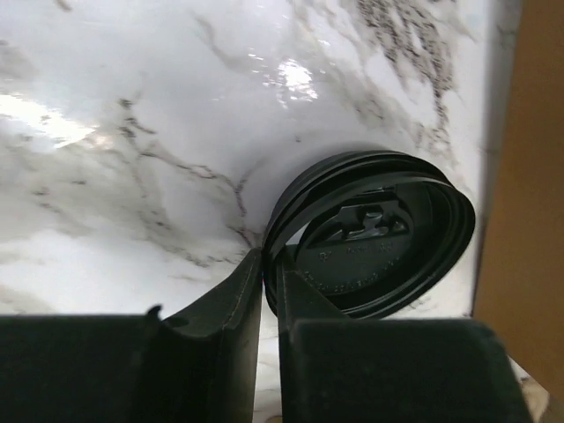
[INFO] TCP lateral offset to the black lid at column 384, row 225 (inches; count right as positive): 2.1
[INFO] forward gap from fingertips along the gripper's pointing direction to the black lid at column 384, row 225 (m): 0.022
